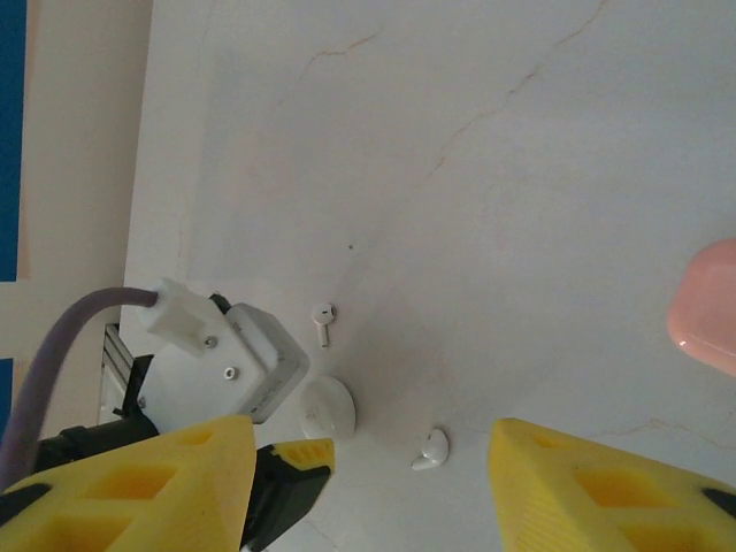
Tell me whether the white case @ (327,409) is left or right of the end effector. I'm going with left.
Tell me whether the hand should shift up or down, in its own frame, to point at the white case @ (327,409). Move the gripper down.
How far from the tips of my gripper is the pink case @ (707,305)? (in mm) I'd put it at 131 mm.
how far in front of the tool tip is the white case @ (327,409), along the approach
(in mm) Roughly 162 mm ahead of the tips.
